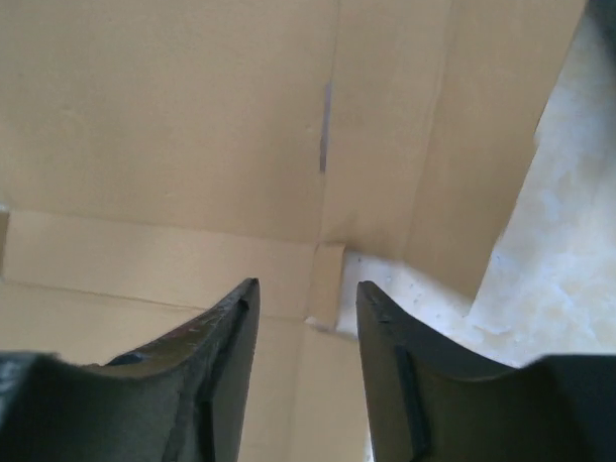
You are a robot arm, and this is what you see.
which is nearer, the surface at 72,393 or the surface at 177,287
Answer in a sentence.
The surface at 72,393 is nearer.
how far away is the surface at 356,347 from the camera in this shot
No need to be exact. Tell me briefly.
Roughly 293 mm from the viewpoint.
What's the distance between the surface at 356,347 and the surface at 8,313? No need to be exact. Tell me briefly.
Roughly 291 mm in a straight line.
